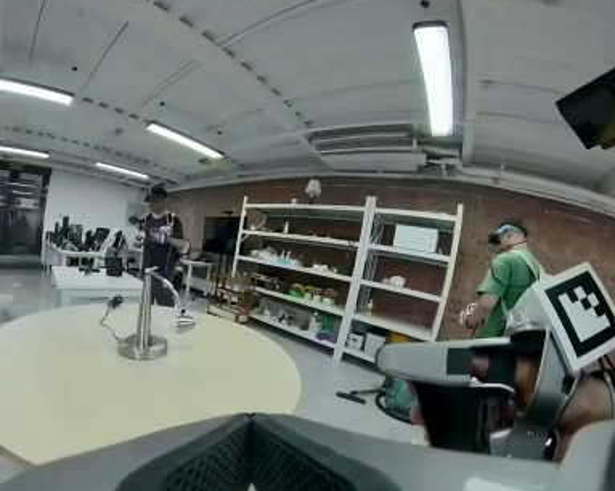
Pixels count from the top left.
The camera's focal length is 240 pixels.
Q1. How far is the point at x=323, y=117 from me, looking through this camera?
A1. ~3083 mm

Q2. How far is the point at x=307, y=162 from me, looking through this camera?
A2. ~4294 mm

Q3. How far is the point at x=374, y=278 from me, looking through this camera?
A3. ~3500 mm

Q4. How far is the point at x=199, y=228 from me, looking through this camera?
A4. ~5491 mm

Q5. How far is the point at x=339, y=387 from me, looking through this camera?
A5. ~2117 mm

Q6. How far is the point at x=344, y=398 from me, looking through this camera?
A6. ~1918 mm

